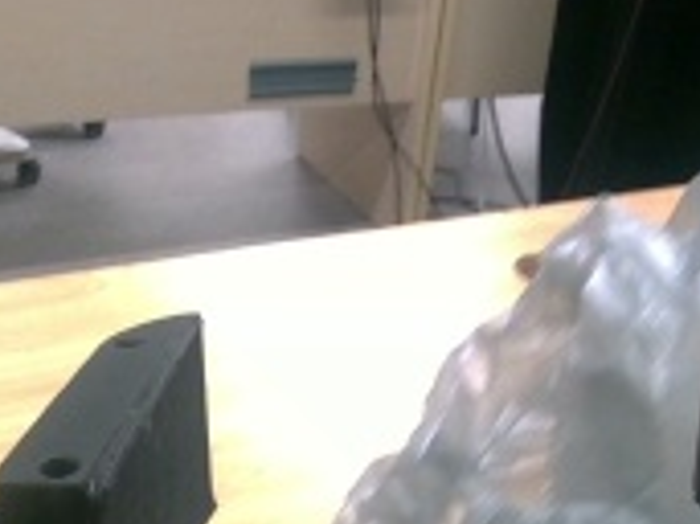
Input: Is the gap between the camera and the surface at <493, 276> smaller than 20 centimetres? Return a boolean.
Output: false
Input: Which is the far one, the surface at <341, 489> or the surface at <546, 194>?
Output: the surface at <546, 194>
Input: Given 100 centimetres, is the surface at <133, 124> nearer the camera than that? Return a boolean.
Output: false
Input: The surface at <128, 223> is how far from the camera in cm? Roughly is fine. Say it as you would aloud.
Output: one hundred seventy-seven centimetres
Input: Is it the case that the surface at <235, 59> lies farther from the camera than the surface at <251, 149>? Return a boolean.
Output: false
